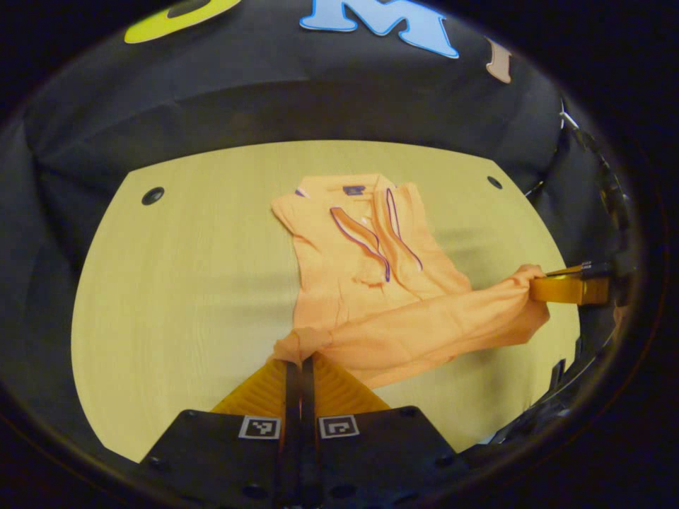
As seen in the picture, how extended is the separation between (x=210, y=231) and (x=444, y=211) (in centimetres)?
44.2

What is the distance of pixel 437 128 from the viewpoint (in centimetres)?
49.3

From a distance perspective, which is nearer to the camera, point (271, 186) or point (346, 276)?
point (346, 276)

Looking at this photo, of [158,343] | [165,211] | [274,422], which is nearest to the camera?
[274,422]

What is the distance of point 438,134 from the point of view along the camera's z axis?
51.7 centimetres

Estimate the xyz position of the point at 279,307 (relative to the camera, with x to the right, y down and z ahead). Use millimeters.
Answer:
(-77, 78, 279)

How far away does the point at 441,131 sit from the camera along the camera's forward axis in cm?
50.6

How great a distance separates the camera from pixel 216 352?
231 millimetres

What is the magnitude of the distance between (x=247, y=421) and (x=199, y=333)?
0.794 ft

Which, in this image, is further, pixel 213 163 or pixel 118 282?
pixel 213 163

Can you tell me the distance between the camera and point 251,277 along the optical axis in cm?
29.7

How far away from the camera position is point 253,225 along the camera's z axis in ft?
1.149

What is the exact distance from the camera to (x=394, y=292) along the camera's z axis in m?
0.297

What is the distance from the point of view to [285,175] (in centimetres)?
42.8

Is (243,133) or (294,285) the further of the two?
(243,133)

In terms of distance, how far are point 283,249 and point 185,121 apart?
427 millimetres

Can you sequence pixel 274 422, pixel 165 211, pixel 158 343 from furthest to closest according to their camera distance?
pixel 165 211 > pixel 158 343 > pixel 274 422

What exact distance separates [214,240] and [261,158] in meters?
0.263

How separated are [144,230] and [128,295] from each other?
0.518 feet

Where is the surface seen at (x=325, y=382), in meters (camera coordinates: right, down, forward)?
(-0.005, 0.078, 0.104)

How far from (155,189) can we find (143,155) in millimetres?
151

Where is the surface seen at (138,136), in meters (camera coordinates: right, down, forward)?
(-0.458, -0.335, 0.303)

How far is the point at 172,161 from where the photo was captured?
429 mm
